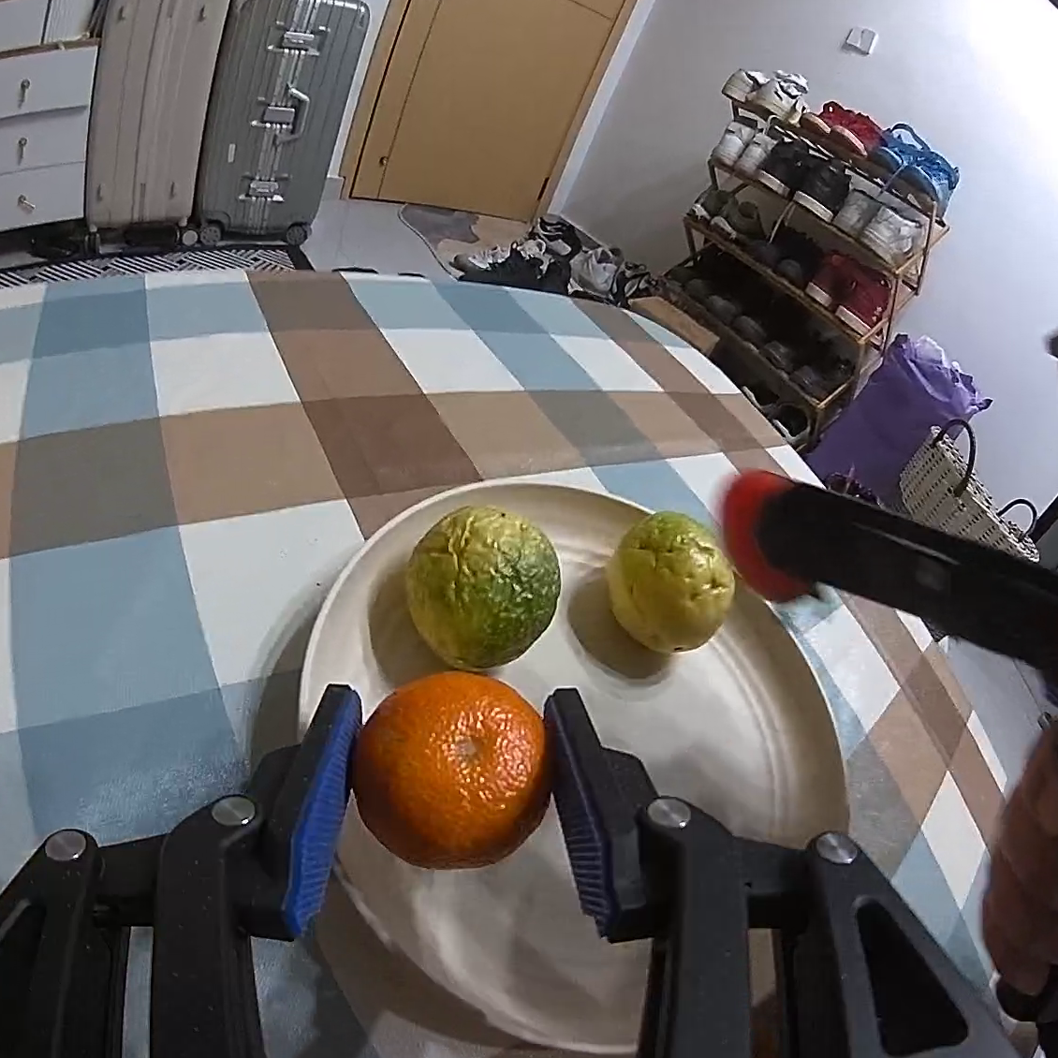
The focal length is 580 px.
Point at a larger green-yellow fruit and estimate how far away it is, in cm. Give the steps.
Pixel: (483, 586)
Edge pixels: (425, 643), (539, 528)
Size in pixels = √((539 - 425)² + (643 - 528)²) = 162 px
Physical size ≈ 4.8 cm
Distance from the camera = focal length · physical size / size in pixels = 580 · 4.8 / 162 = 17.2 cm
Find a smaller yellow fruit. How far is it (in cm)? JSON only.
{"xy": [670, 579], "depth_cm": 18.6}
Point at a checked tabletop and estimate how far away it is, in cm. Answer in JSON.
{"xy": [93, 490], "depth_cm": 18.7}
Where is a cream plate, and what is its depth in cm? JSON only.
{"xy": [767, 734], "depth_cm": 20.1}
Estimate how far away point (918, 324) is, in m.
1.11
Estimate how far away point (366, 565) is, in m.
0.17
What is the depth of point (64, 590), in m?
0.16
